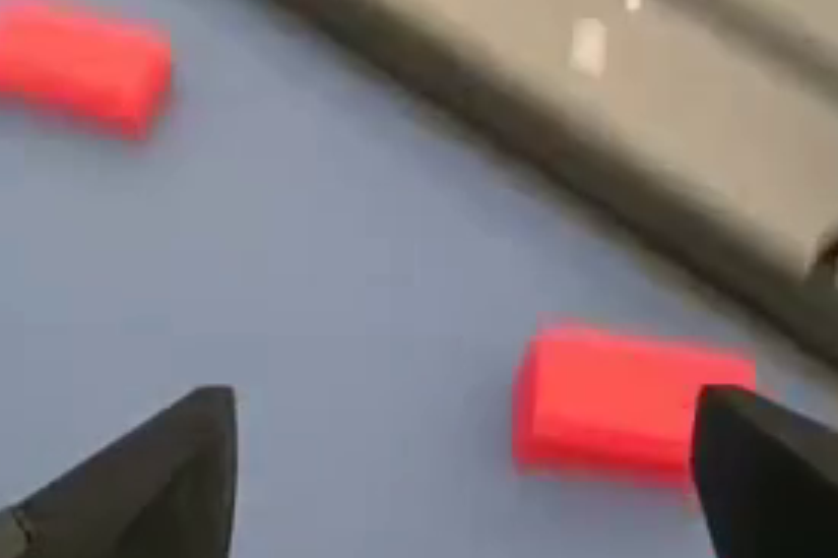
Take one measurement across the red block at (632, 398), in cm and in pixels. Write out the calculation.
Actual size ≈ 3.7 cm
Edge pixels: (623, 477), (640, 341)
Size in pixels = √((640 - 623)² + (477 - 341)²) = 137 px
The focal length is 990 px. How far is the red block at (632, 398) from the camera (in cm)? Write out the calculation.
Depth = focal length · actual size / size in pixels = 990 · 3.7 / 137 = 26.7 cm
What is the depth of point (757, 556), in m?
0.091
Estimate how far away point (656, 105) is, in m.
1.474
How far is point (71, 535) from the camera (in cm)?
7.0
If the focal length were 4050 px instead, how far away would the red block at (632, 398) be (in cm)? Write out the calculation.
Depth = focal length · actual size / size in pixels = 4050 · 3.7 / 137 = 109.4 cm
